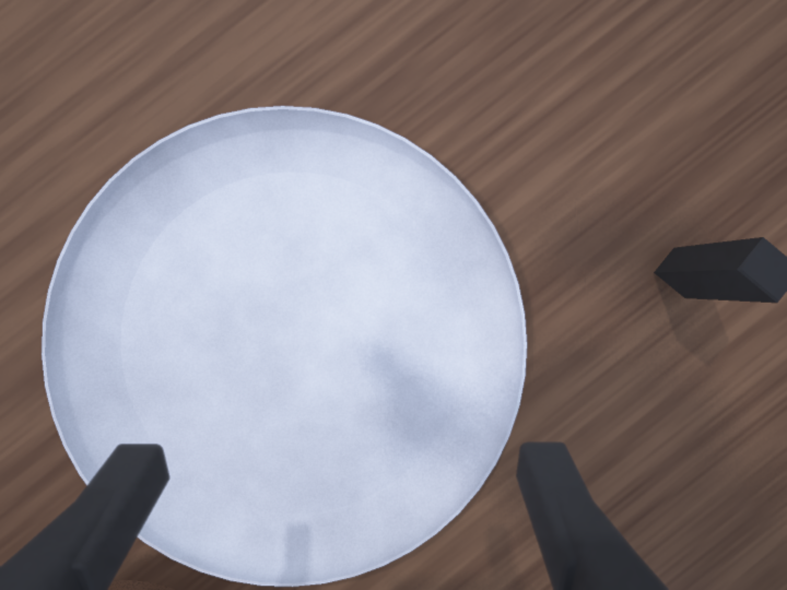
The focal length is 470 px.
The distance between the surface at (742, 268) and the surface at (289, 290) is 18.1 cm.
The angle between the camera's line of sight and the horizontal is 88°.
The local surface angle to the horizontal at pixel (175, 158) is 39°.
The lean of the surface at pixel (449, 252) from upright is 71°.
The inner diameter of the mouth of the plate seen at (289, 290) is 20.2 cm.
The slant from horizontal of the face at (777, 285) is 0°.
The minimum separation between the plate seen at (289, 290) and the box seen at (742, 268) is 7.1 cm.
